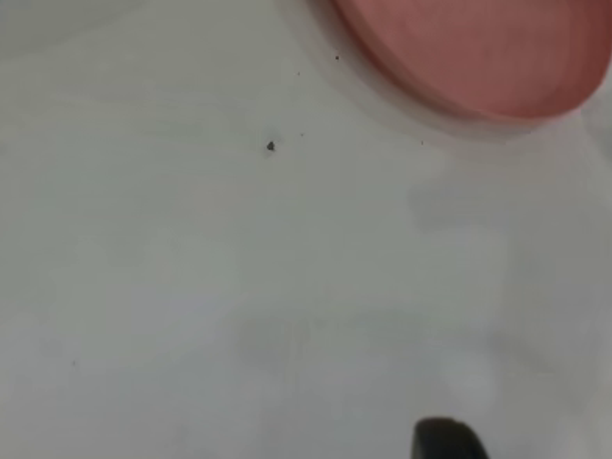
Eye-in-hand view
Distance of the pink plate at pixel (466,0) from the lens? No need to be exact. Write numbers in words.
Answer:
twenty-one inches
Could you check which is nearer to the camera, pixel (447,284) or pixel (66,291)?
Answer:
pixel (66,291)
Guess how far pixel (441,228) is from the lens. No need to be exact. Write numbers in words.
Answer:
eighteen inches
